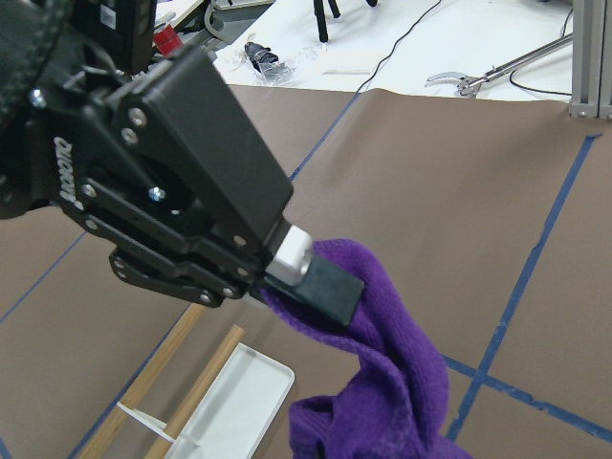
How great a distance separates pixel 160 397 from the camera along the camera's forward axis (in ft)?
1.91

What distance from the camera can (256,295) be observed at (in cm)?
20.3

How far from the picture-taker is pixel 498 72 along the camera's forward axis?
0.84m

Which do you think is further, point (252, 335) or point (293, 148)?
point (293, 148)

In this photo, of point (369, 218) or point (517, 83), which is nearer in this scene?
point (369, 218)

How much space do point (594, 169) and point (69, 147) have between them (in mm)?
563

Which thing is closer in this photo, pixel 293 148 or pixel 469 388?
pixel 469 388

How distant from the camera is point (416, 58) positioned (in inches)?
39.56

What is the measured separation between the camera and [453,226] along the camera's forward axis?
559 mm

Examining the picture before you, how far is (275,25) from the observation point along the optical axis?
56.52 inches

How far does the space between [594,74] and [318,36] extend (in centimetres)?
87.8

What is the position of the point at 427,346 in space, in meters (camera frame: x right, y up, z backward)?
(0.054, -0.053, -0.196)

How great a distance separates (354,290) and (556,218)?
41.5 centimetres

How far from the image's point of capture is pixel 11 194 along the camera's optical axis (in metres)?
0.18

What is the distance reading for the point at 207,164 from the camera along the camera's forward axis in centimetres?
15.7

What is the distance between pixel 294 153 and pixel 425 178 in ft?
0.85

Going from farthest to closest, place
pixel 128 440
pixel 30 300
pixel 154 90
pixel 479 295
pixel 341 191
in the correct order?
pixel 30 300 → pixel 341 191 → pixel 128 440 → pixel 479 295 → pixel 154 90

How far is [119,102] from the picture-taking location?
151mm

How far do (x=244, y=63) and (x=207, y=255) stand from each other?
4.117 feet

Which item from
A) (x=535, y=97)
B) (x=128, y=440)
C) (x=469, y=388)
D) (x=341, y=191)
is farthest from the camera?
(x=535, y=97)

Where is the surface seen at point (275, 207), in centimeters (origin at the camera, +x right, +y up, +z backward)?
(-1.3, 0.9, -18.2)

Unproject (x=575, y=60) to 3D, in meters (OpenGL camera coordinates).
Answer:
(0.317, 0.198, -0.521)

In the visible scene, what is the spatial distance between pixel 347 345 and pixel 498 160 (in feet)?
1.60
